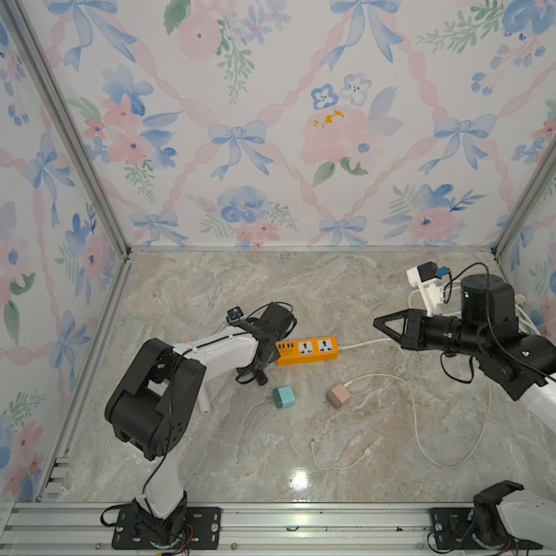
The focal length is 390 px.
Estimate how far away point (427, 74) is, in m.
0.872
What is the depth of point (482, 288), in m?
0.554
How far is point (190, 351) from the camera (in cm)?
54.8
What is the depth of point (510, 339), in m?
0.564
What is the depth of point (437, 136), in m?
0.984
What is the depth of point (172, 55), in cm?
84.2
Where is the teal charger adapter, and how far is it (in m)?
(284, 396), 0.906 m
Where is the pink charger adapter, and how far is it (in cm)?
(336, 397), 90.3 cm
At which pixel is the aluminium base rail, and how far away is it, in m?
(96, 544), 0.736 m
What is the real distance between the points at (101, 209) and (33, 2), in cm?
48.3
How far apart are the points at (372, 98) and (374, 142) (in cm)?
11.2
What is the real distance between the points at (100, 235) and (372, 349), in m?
0.841
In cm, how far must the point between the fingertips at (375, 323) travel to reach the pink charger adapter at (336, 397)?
26.4
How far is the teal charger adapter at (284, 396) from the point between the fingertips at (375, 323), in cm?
31.2
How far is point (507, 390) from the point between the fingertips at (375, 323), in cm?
24.2
